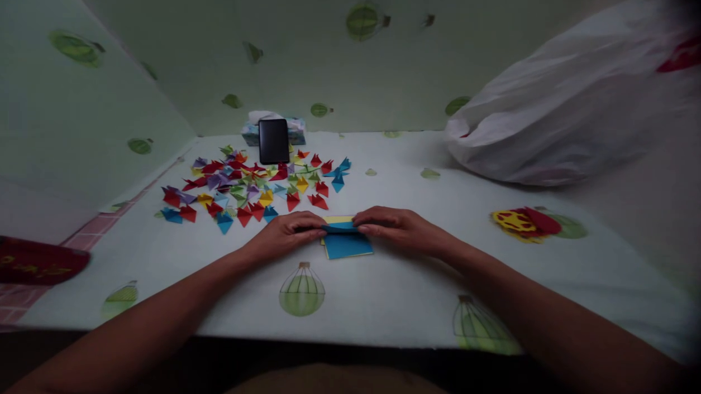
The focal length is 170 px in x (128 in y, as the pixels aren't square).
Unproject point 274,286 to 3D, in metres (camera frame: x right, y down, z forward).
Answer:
(-0.109, 0.170, 0.230)

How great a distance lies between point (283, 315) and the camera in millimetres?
206

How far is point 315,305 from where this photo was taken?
0.727 ft

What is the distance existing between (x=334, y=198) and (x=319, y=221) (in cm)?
10.0

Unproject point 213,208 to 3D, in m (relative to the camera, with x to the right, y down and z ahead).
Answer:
(-0.279, 0.032, 0.312)

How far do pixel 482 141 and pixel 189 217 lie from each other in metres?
0.60

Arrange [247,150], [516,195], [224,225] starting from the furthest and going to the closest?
1. [247,150]
2. [516,195]
3. [224,225]

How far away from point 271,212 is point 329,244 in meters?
0.14

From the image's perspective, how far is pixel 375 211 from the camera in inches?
10.99

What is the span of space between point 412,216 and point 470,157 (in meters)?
0.30

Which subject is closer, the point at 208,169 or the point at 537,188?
the point at 208,169

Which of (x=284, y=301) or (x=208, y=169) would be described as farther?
(x=208, y=169)

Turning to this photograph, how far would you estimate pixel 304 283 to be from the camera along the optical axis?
239mm

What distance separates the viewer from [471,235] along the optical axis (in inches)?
13.15

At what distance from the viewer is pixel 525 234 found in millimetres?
339

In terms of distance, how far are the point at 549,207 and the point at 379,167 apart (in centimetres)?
33.0

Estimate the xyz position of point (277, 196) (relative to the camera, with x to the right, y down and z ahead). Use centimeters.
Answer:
(-15.9, -0.2, 35.4)

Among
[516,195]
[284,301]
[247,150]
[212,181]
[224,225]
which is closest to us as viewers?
[284,301]

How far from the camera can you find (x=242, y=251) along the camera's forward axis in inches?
8.26

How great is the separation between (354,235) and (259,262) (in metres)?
0.15

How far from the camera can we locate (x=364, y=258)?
27.5 cm

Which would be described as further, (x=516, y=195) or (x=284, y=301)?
(x=516, y=195)

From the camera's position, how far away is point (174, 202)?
0.31m
